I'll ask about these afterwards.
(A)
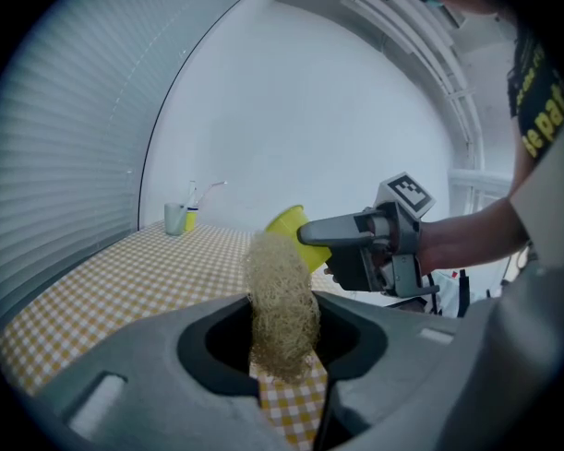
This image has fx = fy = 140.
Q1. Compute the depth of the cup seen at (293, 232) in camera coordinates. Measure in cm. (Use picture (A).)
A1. 16.3

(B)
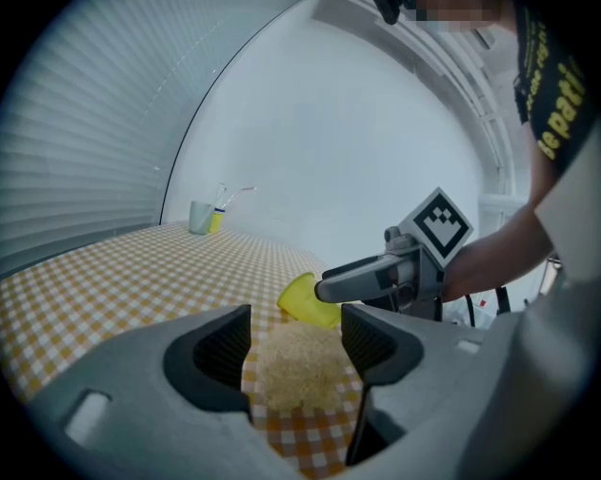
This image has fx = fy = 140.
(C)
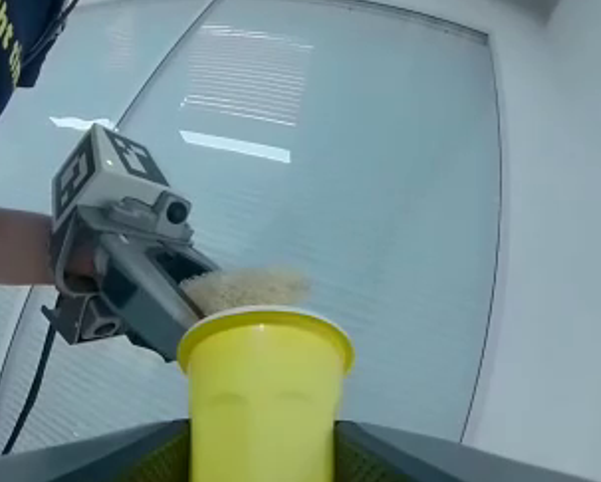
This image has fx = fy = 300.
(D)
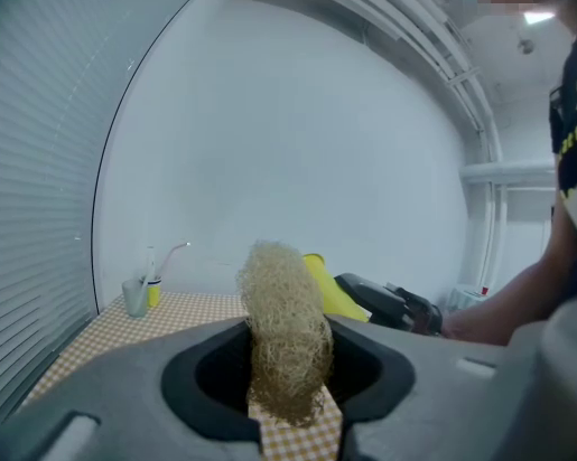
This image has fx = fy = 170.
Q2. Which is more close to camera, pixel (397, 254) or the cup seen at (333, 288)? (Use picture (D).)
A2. cup seen at (333, 288)

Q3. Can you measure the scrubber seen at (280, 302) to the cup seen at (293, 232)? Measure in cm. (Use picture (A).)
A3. 9.8

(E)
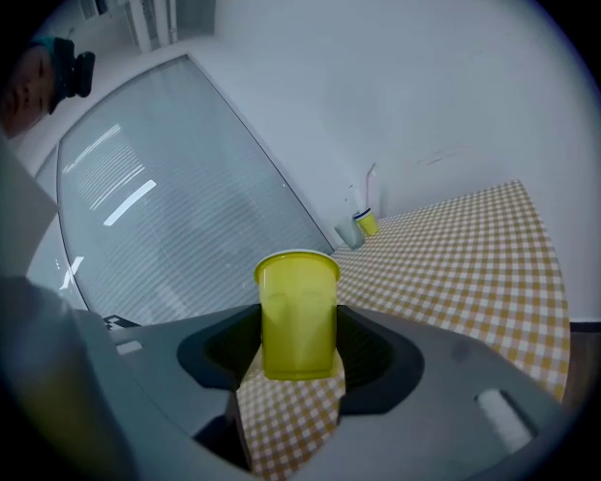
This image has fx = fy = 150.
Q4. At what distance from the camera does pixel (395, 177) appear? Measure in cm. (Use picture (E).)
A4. 47.9

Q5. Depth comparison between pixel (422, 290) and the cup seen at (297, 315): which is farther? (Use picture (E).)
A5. pixel (422, 290)

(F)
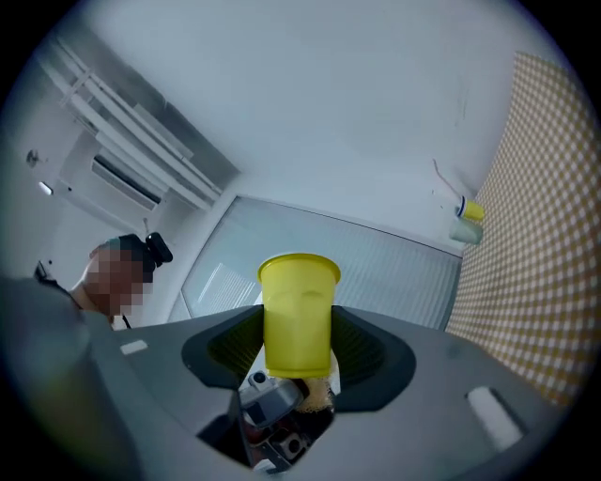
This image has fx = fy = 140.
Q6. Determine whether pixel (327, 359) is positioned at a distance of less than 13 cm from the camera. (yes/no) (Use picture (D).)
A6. Yes

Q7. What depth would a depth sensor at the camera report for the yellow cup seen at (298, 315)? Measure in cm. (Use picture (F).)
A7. 8.5

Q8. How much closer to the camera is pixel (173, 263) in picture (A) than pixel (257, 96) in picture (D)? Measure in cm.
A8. 42.2

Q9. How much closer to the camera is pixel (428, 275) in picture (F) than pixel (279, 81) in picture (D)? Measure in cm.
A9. 30.7

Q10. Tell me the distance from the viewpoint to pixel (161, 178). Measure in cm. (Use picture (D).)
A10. 58.8

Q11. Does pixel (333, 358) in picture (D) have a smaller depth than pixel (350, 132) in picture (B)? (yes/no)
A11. Yes

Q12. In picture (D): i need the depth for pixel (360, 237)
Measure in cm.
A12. 90.3

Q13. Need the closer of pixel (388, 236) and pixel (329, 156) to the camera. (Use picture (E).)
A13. pixel (388, 236)

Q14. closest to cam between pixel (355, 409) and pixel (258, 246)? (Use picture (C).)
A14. pixel (355, 409)

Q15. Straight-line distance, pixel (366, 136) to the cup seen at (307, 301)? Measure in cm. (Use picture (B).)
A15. 95.8

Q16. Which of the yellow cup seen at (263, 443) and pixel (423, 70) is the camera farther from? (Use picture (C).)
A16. pixel (423, 70)

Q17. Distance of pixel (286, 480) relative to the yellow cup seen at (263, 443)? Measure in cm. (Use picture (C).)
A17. 1.4

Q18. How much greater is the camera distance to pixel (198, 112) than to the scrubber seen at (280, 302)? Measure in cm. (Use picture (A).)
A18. 44.5

